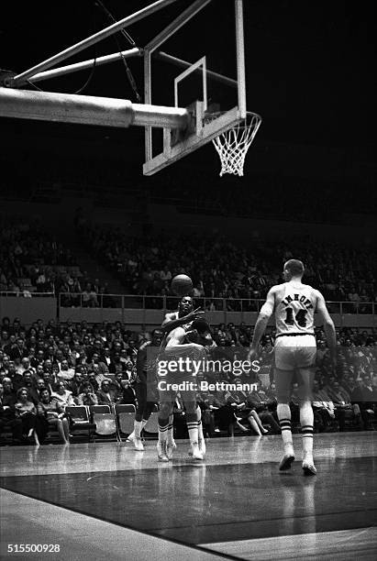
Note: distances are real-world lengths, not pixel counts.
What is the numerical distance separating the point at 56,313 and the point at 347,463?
45.9 feet

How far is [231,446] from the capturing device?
10992mm

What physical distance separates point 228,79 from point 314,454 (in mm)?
4887

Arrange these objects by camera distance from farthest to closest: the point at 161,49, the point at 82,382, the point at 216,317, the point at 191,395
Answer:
the point at 216,317
the point at 82,382
the point at 161,49
the point at 191,395

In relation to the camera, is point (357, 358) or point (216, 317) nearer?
point (357, 358)

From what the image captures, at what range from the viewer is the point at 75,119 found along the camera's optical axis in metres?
7.77

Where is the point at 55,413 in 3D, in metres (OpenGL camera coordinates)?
(-2.54, -2.55, -13.69)

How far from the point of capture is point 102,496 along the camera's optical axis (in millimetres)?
5516

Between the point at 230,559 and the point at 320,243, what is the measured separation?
91.1 ft

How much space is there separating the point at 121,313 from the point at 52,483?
15785 mm

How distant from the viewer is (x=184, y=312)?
8.26 m

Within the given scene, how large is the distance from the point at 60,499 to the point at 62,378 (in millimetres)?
10380

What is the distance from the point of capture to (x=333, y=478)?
647cm

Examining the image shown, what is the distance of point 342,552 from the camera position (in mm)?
3533

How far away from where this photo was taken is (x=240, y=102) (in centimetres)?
832

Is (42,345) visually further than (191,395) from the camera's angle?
Yes

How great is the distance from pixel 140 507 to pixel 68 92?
1520 cm

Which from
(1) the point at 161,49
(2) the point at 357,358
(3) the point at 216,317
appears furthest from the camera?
(3) the point at 216,317

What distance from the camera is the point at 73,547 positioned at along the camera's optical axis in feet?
12.1

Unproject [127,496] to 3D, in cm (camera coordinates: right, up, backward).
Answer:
(-47, -166, -550)

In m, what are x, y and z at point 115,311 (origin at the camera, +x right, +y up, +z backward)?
(-2.28, -0.95, -22.19)

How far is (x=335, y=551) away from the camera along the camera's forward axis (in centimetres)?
355

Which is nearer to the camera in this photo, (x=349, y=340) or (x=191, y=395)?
(x=191, y=395)
